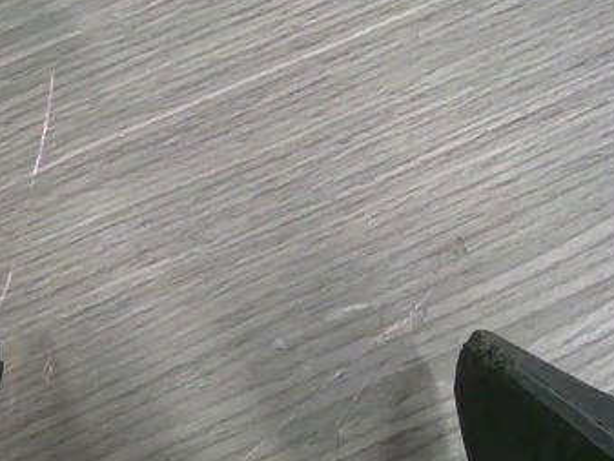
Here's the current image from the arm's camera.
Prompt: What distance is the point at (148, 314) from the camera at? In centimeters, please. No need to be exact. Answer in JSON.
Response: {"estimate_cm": 18}

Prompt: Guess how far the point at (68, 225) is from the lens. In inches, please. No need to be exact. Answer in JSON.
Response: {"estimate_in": 7}

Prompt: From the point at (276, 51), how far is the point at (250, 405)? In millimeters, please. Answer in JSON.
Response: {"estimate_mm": 91}

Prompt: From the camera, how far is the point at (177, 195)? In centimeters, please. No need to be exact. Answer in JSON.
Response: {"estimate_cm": 19}

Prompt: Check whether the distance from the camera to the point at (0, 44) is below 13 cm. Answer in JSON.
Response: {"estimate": false}

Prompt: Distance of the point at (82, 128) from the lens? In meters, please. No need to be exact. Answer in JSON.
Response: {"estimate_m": 0.19}

